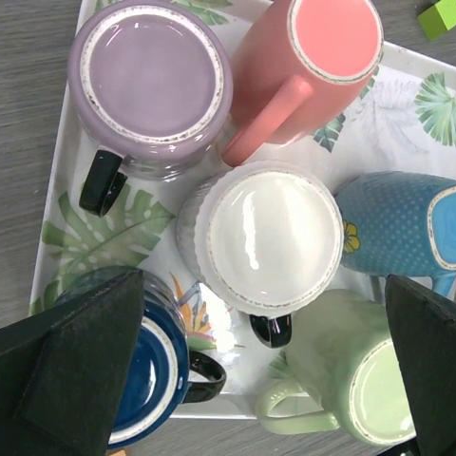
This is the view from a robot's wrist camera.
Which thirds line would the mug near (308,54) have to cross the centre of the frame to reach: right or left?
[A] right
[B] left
[B] left
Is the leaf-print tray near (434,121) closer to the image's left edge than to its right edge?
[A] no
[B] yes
[A] no
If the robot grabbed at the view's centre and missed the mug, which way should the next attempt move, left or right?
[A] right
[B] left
[A] right
